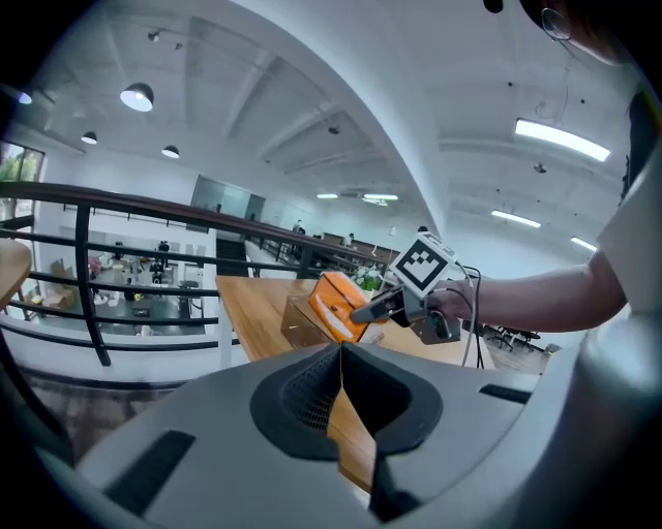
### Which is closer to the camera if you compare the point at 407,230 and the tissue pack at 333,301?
The tissue pack at 333,301.

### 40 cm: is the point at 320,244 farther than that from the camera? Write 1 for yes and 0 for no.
1

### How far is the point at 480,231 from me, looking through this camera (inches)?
148.7 in.

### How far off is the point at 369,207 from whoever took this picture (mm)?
5843 mm.

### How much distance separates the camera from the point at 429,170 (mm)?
2290 mm.

